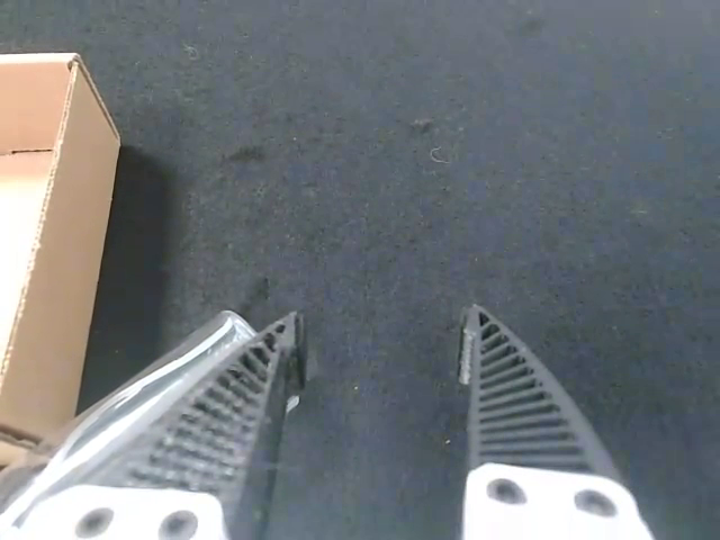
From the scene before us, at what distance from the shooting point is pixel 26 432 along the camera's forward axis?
15.1 centimetres

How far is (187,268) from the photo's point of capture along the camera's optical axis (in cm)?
21.8

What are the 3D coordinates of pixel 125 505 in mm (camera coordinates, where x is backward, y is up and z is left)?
(-75, -35, 33)

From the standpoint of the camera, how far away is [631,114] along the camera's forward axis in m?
0.263

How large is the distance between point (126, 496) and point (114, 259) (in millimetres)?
164

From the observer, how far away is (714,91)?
271 mm

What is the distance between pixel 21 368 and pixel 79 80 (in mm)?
116

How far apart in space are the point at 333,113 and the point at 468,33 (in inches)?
3.86

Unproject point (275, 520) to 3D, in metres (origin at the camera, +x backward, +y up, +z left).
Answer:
(-0.172, -0.086, 0.026)

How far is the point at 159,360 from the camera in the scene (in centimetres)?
19.3

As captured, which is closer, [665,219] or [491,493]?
[491,493]

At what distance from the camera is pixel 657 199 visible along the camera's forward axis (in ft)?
0.777

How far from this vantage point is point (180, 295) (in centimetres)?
21.2

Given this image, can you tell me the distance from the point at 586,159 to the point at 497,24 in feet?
0.344

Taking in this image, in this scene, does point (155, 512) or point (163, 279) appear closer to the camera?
point (155, 512)

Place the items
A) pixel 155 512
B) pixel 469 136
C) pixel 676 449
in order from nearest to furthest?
pixel 155 512, pixel 676 449, pixel 469 136

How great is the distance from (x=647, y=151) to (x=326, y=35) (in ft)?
0.595

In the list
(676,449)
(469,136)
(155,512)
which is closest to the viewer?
(155,512)

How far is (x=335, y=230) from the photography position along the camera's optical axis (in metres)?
0.228

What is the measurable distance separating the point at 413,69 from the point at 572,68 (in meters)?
0.086

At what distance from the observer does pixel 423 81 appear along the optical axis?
275mm

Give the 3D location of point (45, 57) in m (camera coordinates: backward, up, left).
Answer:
(-0.203, 0.082, 0.122)

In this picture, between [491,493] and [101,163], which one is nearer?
[491,493]
